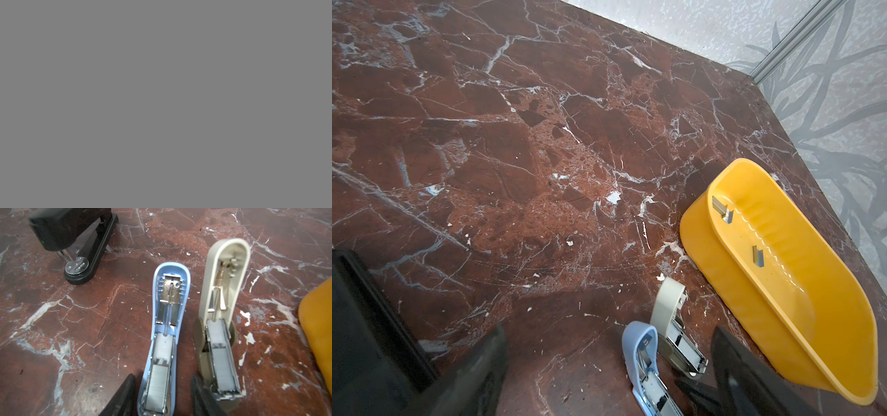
- how far is the beige stapler at pixel 226,283 off the gripper centerline, left or right?
[A] right: 0.050 metres [B] left: 0.050 metres
- A
- The blue stapler at pixel 171,308, left or right of the fingertips, and how much?
- Right: 0.009 metres
- What's the approach distance from the fingertips to the blue stapler at pixel 171,308?
[A] 0.027 metres [B] 0.015 metres
- A
